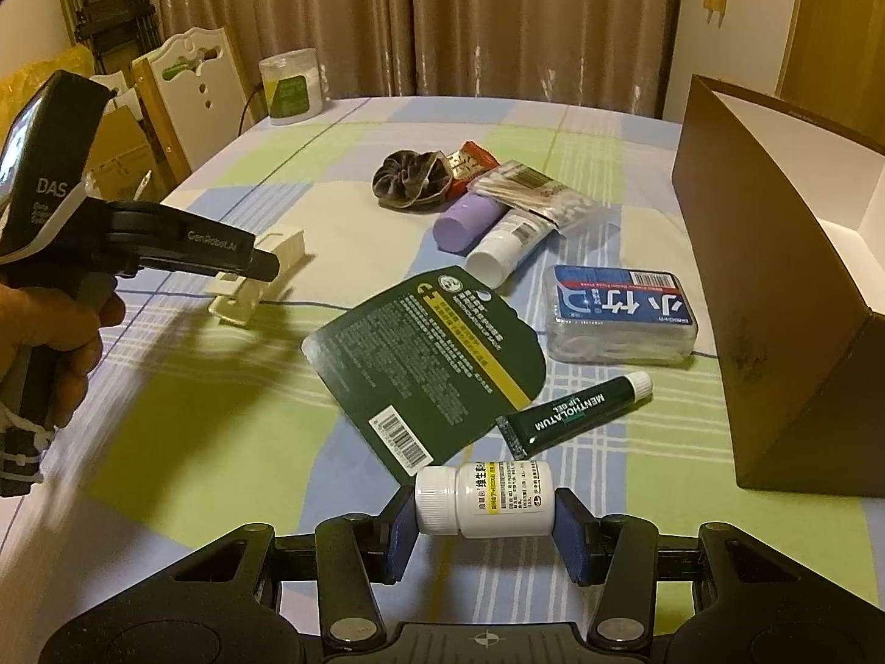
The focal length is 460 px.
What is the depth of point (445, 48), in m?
1.169
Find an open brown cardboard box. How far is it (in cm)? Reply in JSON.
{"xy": [792, 333], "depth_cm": 16.0}
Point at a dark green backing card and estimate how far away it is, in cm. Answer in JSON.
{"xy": [426, 356], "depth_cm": 22.4}
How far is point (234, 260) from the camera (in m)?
0.198
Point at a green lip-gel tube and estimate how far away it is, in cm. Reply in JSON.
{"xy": [576, 415], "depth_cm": 21.5}
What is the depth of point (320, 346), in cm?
21.0
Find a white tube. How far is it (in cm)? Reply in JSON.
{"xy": [510, 244], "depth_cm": 28.0}
